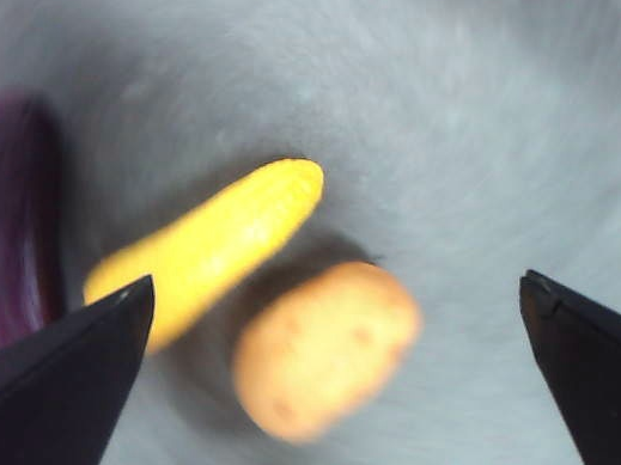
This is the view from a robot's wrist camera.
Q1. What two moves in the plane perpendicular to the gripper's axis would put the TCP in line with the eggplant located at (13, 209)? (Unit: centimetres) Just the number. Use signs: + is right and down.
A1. (-15.8, 3.5)

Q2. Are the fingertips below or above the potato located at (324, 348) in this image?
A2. above

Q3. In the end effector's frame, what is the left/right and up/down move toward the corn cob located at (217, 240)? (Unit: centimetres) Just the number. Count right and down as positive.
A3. (-6.0, 5.0)

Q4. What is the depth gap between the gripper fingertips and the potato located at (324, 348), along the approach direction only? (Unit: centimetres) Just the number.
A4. 8.4

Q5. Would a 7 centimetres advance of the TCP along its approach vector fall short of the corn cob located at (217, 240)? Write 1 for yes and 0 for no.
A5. 1

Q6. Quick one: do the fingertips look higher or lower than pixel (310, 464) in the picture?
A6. higher

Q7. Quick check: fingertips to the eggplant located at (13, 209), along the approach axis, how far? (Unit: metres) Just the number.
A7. 0.129

